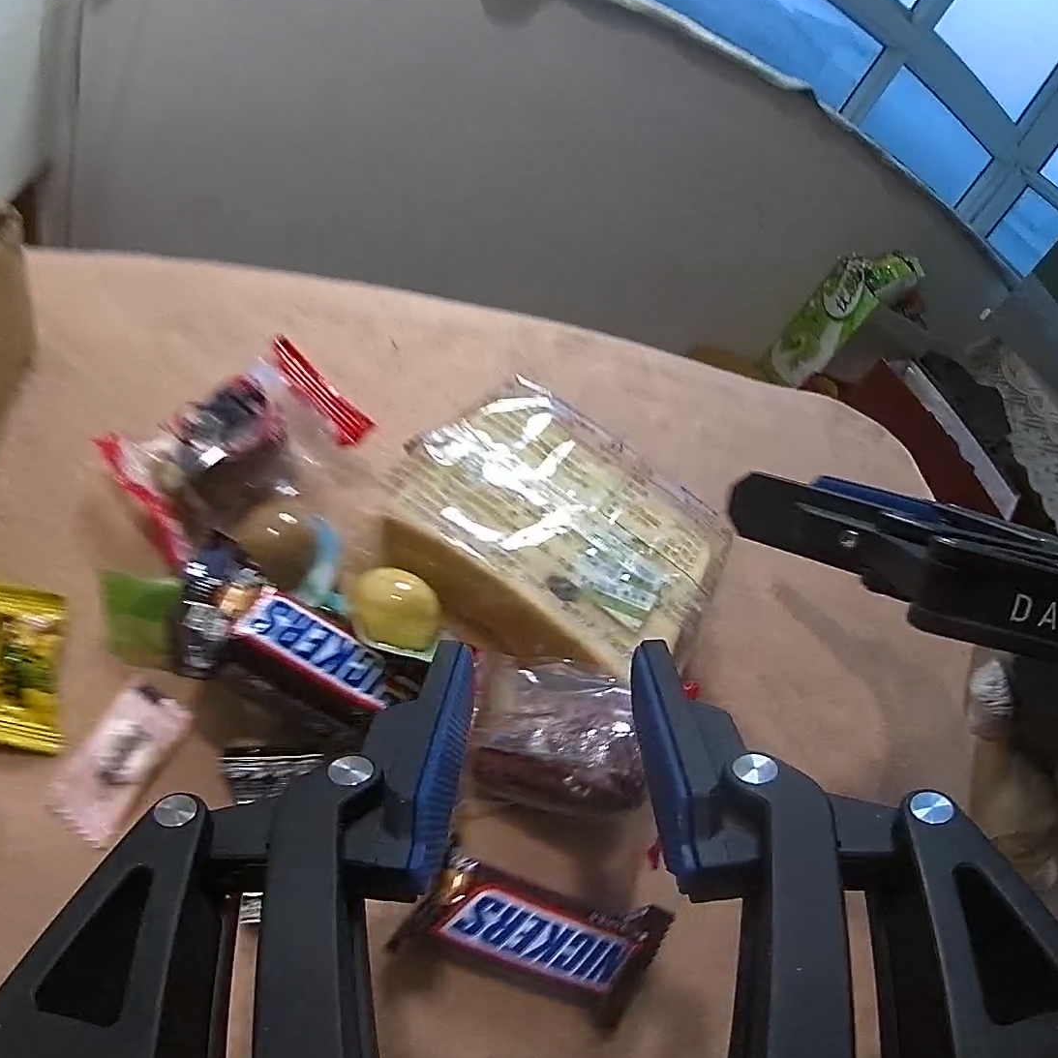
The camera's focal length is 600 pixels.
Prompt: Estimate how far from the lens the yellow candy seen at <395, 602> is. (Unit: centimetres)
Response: 16 cm

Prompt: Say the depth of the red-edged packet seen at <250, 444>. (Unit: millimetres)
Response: 171 mm

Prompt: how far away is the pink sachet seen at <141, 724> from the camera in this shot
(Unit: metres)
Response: 0.13 m

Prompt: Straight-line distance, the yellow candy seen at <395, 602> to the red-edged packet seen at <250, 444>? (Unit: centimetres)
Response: 7 cm

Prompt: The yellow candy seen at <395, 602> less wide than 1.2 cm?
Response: no

